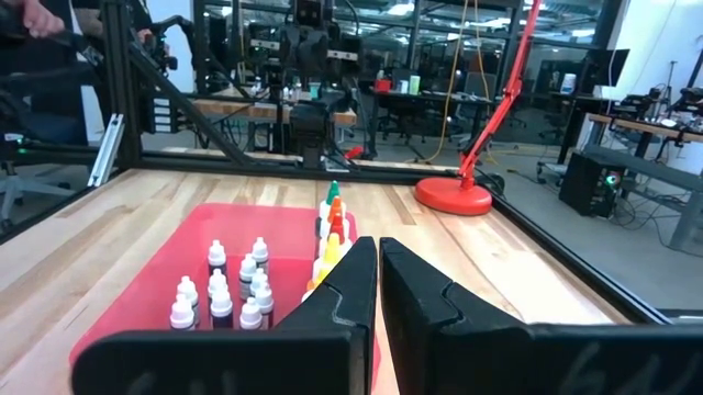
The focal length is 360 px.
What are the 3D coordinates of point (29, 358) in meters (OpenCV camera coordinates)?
(-0.252, 0.125, 0.278)

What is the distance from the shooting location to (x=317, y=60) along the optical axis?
54.8cm

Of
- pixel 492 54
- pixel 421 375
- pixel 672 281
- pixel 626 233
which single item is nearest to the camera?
pixel 421 375

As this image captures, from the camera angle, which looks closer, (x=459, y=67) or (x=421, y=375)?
(x=421, y=375)

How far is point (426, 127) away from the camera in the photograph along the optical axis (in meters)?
4.019

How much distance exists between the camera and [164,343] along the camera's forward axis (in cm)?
3.4

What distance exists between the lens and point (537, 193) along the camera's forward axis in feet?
11.283

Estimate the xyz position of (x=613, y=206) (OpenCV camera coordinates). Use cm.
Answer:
(227.6, 7.2, 306.5)

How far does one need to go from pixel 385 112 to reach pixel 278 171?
11.156 feet

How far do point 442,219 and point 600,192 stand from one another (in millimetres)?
3076

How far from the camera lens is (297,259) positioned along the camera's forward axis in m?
0.451

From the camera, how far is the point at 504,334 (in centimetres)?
3.9

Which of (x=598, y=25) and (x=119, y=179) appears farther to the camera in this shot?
(x=598, y=25)

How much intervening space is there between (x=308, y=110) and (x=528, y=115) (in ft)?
14.130

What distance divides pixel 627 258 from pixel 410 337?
2.910 m

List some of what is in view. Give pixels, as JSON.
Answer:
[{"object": "bottles", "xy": [333, 224]}]

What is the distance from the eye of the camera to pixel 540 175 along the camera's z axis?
12.774ft

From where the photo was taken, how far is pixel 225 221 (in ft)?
1.421
